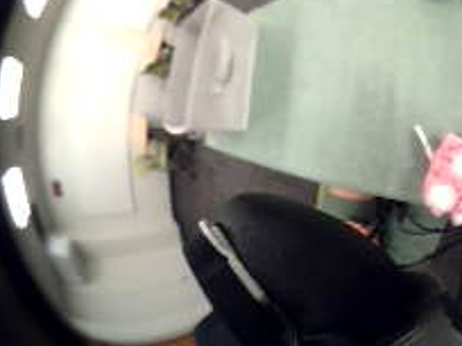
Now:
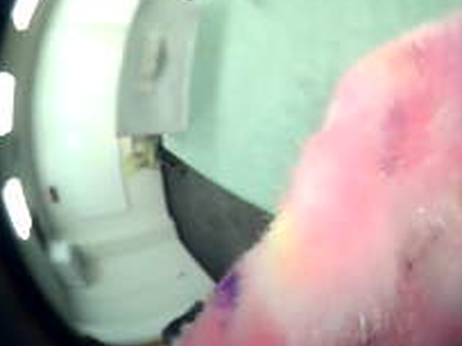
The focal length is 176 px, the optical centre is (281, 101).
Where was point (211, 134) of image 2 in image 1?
[277, 130]
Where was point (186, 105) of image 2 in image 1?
[247, 107]
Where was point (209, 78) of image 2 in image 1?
[273, 85]
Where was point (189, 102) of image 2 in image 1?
[249, 105]
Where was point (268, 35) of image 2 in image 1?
[332, 58]
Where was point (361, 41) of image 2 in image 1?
[398, 69]
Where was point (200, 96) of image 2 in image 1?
[263, 100]
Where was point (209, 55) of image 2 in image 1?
[272, 67]
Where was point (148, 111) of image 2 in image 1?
[219, 111]
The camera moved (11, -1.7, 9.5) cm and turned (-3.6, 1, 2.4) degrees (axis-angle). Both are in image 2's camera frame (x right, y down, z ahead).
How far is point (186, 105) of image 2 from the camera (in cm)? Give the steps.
Same point in image 1: (247, 107)
Lens distortion: too large to triangulate
Depth ≈ 35.1 cm
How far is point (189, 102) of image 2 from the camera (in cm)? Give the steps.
Same point in image 1: (249, 105)
Lens distortion: too large to triangulate
Depth ≈ 35.3 cm
